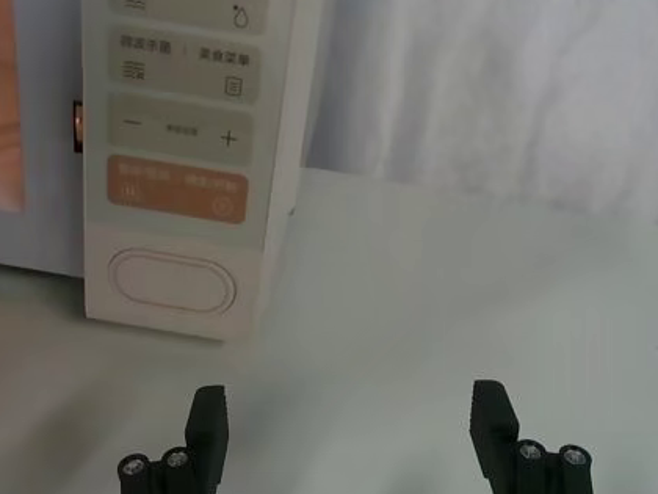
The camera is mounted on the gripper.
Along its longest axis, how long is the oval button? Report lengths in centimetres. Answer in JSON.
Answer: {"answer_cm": 6}
